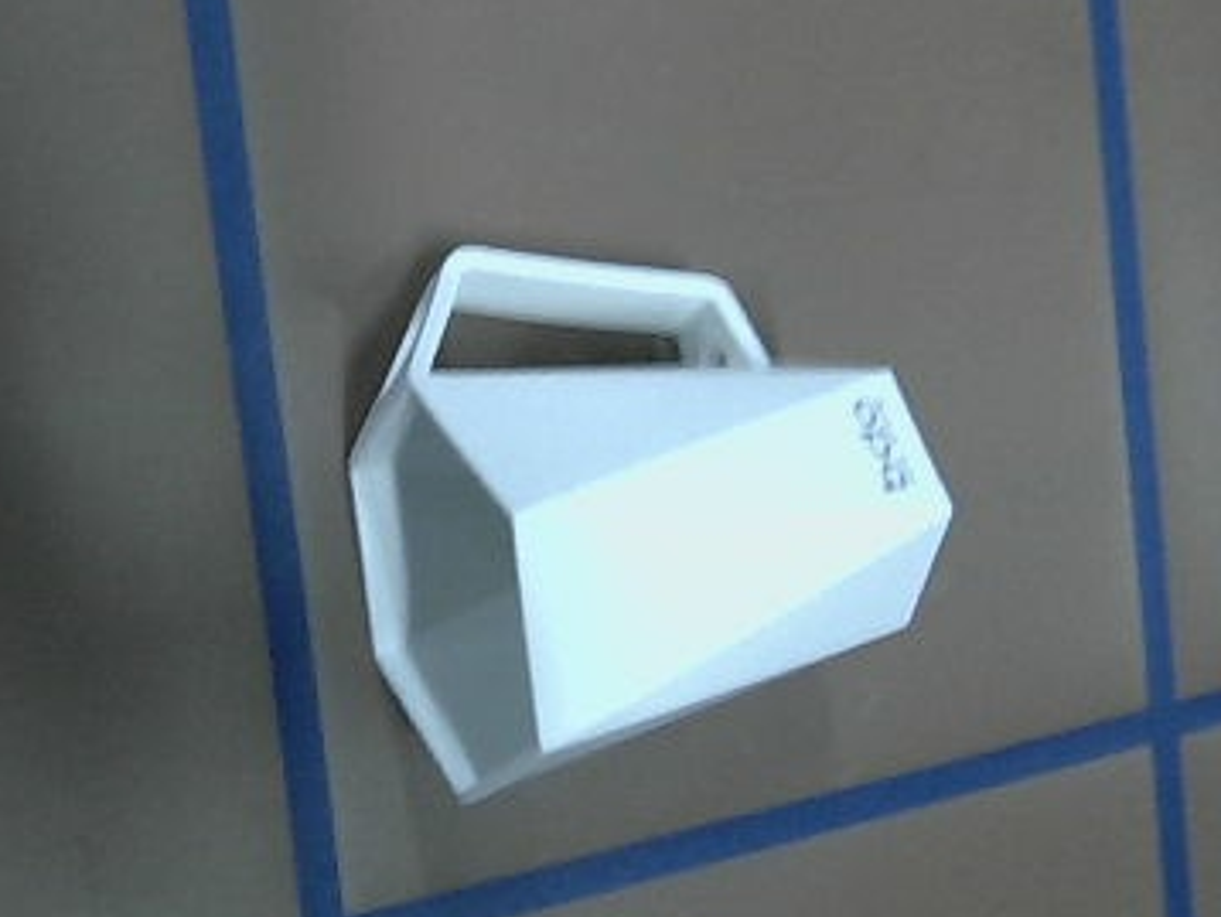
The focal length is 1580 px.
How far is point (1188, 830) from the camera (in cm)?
43.9
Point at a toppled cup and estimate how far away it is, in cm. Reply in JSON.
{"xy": [646, 547], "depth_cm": 29.6}
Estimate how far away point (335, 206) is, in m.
0.344
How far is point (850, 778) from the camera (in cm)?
39.8
